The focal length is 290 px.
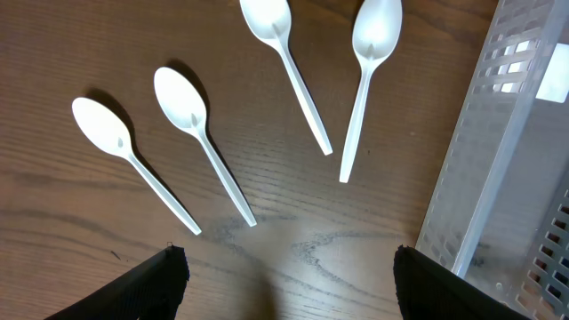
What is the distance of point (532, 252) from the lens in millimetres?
274

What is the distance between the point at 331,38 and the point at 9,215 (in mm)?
379

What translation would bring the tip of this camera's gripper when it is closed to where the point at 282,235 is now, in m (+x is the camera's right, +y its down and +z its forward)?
(-0.003, 0.041, 0.195)

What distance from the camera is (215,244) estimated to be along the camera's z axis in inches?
11.71

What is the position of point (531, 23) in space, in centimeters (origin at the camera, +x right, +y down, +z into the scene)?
(16.3, -9.2, 19.1)

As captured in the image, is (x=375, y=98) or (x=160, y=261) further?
(x=375, y=98)

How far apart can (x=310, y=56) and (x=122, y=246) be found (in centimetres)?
27.4

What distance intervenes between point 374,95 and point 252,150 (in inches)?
4.77

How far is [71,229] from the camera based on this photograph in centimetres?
30.6

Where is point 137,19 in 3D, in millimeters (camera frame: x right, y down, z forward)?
(-133, -127, 256)

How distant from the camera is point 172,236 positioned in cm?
29.9

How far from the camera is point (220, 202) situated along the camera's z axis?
0.287 metres

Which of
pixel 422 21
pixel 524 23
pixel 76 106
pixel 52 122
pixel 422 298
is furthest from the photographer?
pixel 52 122

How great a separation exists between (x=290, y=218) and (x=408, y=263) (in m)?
0.205

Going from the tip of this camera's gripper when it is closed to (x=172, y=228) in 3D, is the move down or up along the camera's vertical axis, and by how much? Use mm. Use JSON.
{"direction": "down", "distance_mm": 36}

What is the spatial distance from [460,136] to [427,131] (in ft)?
0.089

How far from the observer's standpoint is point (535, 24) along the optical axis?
184mm

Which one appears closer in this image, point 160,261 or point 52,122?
point 160,261

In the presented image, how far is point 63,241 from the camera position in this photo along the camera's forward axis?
31.0 cm

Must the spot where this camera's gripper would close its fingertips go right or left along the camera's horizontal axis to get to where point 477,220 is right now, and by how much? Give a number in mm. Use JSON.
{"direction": "right", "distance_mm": 124}

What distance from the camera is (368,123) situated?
261 mm

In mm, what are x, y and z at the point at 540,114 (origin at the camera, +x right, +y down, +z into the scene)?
(221, -40, 248)

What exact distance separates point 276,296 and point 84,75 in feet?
0.955

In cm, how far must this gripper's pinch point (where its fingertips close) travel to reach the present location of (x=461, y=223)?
16.6

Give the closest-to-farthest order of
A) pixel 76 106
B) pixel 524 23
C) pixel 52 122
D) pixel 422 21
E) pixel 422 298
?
1. pixel 422 298
2. pixel 524 23
3. pixel 422 21
4. pixel 76 106
5. pixel 52 122

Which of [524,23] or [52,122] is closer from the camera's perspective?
[524,23]

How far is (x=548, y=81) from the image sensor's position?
0.241 metres
